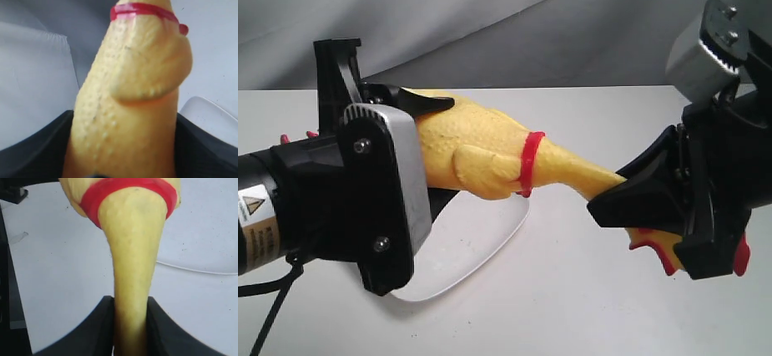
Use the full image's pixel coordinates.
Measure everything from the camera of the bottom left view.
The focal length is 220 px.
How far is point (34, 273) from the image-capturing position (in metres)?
0.412

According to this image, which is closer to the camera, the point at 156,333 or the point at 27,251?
the point at 156,333

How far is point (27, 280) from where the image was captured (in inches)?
16.08

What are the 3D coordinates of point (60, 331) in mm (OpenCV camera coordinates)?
(-93, 103, 362)

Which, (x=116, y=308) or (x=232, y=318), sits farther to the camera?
(x=232, y=318)

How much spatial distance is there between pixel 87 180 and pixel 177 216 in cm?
33.6

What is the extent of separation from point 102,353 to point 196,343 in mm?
30

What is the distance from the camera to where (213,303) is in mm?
349

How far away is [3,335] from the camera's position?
47.2 centimetres

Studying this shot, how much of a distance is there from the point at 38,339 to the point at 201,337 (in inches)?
9.90

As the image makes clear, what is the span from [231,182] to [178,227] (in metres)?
0.145

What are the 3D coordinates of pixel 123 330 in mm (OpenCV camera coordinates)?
(2, 29, 103)

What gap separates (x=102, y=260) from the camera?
0.403 m

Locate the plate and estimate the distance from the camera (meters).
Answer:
[212,230], 0.396 meters

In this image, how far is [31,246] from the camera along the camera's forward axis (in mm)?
438

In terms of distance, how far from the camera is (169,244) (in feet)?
1.302

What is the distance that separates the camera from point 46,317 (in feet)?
1.230

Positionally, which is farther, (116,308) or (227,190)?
(227,190)
